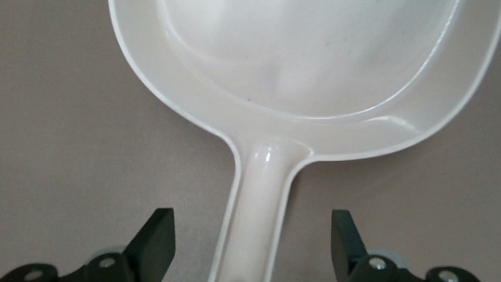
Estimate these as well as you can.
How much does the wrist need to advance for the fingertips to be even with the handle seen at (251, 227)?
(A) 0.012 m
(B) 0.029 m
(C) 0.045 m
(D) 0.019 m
B

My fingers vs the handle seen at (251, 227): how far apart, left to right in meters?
0.002 m left

